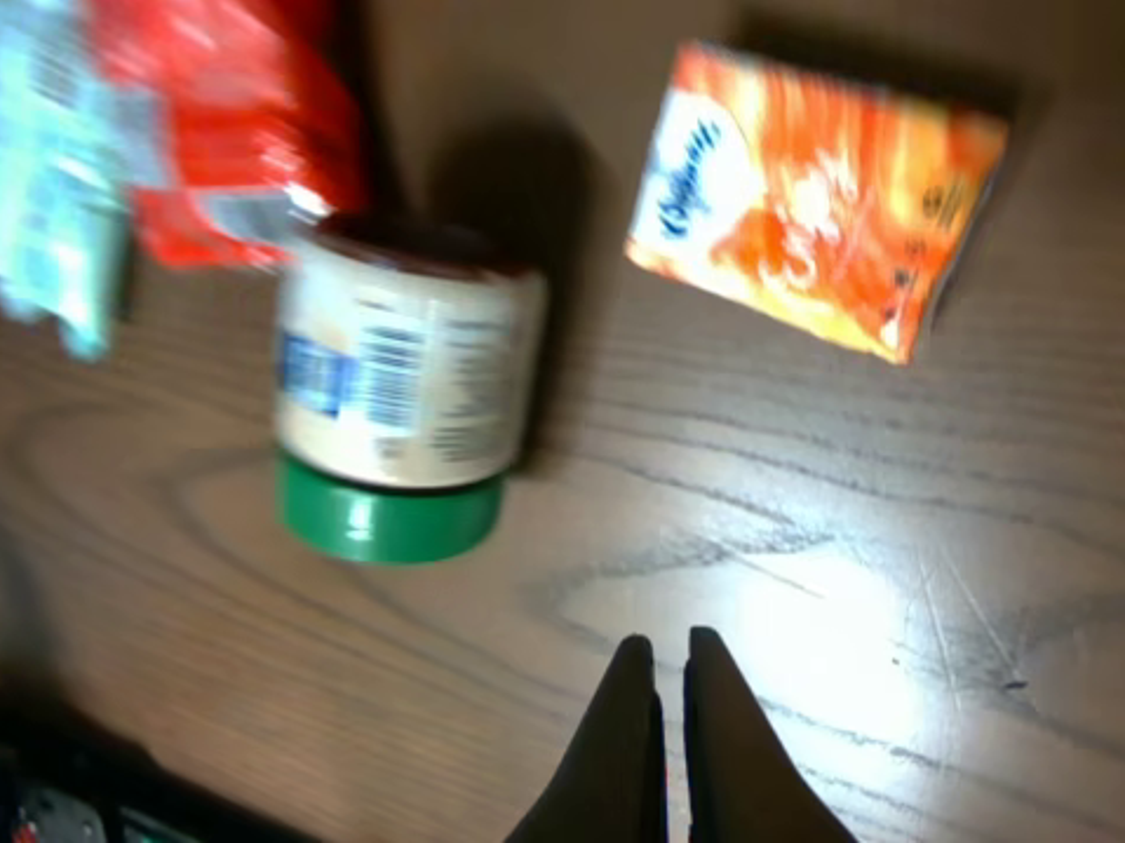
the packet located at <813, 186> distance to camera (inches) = 7
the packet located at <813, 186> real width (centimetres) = 7
